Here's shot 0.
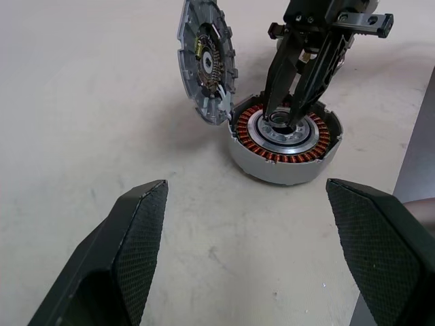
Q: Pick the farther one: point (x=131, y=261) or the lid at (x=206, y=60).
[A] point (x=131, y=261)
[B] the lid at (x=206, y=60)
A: [B]
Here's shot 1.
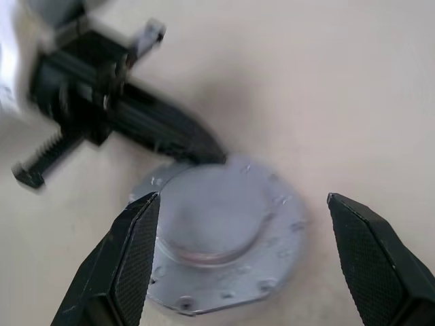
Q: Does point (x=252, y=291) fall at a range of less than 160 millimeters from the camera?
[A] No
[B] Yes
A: [B]
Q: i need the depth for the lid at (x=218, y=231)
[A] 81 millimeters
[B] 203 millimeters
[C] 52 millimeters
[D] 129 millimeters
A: [D]
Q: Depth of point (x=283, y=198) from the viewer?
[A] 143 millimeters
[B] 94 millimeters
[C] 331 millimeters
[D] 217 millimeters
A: [A]
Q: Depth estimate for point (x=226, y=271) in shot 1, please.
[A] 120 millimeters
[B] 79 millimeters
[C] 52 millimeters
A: [A]
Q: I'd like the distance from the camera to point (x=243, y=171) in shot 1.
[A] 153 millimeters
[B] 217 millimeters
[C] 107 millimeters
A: [A]
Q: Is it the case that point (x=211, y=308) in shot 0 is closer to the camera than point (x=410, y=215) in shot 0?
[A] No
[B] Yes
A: [A]
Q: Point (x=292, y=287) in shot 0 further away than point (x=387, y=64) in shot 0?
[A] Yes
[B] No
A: [B]
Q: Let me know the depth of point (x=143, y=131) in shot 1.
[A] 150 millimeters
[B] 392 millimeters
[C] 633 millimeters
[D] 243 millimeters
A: [A]
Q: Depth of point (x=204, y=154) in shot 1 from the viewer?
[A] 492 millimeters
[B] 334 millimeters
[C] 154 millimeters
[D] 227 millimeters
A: [C]
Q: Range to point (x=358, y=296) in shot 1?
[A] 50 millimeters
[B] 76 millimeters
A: [B]
